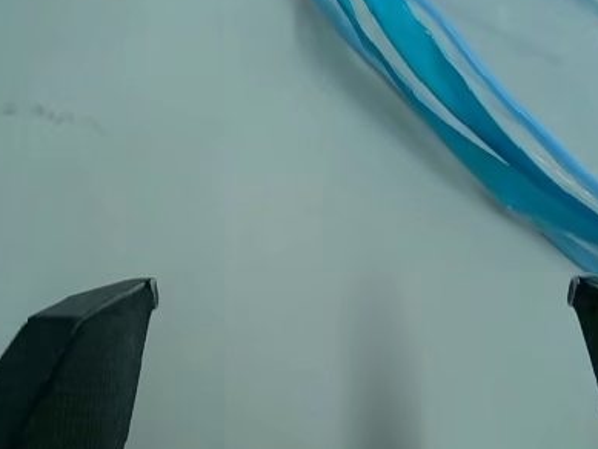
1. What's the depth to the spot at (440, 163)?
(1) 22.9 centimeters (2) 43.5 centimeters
1
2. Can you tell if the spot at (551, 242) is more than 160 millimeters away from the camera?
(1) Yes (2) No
1
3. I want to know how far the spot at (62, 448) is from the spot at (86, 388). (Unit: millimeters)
9 millimeters.
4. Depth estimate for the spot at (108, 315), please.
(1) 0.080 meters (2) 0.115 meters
1
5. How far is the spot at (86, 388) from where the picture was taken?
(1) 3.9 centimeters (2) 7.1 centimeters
2
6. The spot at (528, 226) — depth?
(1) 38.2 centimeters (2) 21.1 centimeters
2
